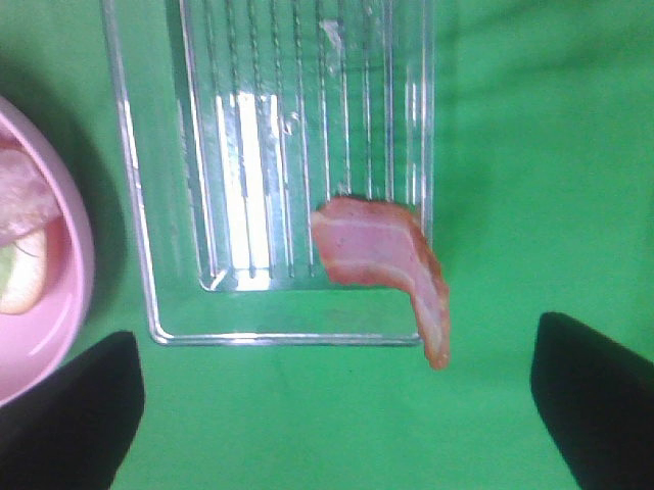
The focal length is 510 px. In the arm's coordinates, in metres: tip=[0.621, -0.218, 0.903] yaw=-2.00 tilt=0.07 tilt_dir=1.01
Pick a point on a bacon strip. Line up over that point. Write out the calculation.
Bacon strip: at (371, 242)
Where the gripper would land: (340, 185)
Offset right in the image ≈ 0.017 m
Offset up in the image ≈ -0.028 m
Image right, in the arm's axes = (cos(yaw), sin(yaw)) = (cos(-2.00), sin(-2.00)) = (-0.416, -0.909)
Image up, in the arm's axes = (-sin(yaw), cos(yaw)) = (0.909, -0.416)
Move = offset right * image right + offset up * image up = 0.017 * (-0.416, -0.909) + (-0.028) * (0.909, -0.416) = (-0.033, -0.004) m
New position = tip + move = (0.621, -0.218) + (-0.033, -0.004) = (0.588, -0.222) m
Length of the move = sqrt((-0.033)^2 + (-0.004)^2) = 0.033 m
Lined up already (within 0.02 m)? 0.033 >= 0.02, so no
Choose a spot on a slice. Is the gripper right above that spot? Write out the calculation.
Slice: at (24, 257)
Where the gripper would land: (340, 185)
Offset right in the image ≈ -0.162 m
Offset up in the image ≈ -0.039 m
Image right, in the arm's axes = (cos(yaw), sin(yaw)) = (cos(-2.00), sin(-2.00)) = (-0.416, -0.909)
Image up, in the arm's axes = (-sin(yaw), cos(yaw)) = (0.909, -0.416)
Move = offset right * image right + offset up * image up = -0.162 * (-0.416, -0.909) + (-0.039) * (0.909, -0.416) = (0.032, 0.163) m
New position = tip + move = (0.621, -0.218) + (0.032, 0.163) = (0.653, -0.055) m
Length of the move = sqrt(0.032^2 + 0.163^2) = 0.166 m
Lined up (within 0.02 m)? 0.166 >= 0.02, so no
